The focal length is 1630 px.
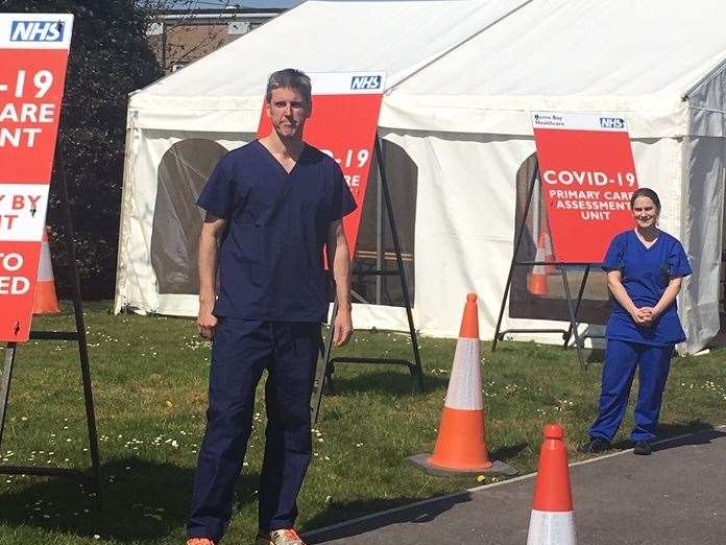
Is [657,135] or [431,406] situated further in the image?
[657,135]

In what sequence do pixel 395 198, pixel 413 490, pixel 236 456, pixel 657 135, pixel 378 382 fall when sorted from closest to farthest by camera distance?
1. pixel 236 456
2. pixel 413 490
3. pixel 378 382
4. pixel 657 135
5. pixel 395 198

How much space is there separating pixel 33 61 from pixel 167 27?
28.1m

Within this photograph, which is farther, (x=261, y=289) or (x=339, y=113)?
(x=339, y=113)

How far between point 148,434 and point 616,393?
3.00 metres

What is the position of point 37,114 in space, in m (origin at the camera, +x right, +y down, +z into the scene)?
(-1.36, -0.66, 6.96)

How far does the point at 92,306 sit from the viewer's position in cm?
2108

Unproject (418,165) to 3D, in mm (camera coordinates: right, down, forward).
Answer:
(621, -1183, 18146)

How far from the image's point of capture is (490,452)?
1008cm

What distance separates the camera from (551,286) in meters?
21.3

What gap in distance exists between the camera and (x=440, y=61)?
18.9 m

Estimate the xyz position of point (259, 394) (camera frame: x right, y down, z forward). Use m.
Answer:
(-0.81, 0.95, 12.76)

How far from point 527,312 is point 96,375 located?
22.6ft

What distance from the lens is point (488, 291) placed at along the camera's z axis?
17828mm

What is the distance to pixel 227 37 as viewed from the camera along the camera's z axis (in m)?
39.0

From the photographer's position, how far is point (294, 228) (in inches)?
279

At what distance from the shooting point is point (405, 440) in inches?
407

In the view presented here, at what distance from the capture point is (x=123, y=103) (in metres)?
22.5

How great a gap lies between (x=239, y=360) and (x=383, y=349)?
29.9 feet

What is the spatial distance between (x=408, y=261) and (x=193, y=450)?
37.8ft

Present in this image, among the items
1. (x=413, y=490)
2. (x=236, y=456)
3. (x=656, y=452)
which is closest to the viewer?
(x=236, y=456)

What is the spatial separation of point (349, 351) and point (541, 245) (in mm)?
4915
